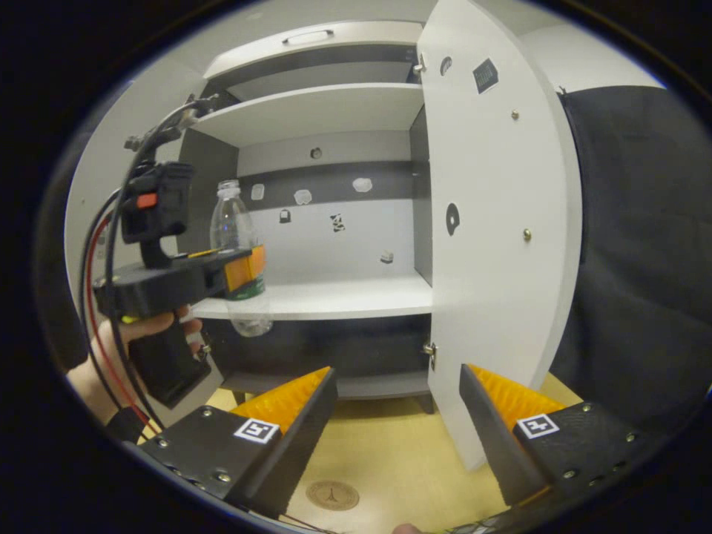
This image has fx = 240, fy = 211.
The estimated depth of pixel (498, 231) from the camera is 15.9 centimeters.
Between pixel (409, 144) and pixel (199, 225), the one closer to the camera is pixel (199, 225).
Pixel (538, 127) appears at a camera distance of 8.6 centimeters.
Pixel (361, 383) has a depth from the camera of 43.0 centimeters.
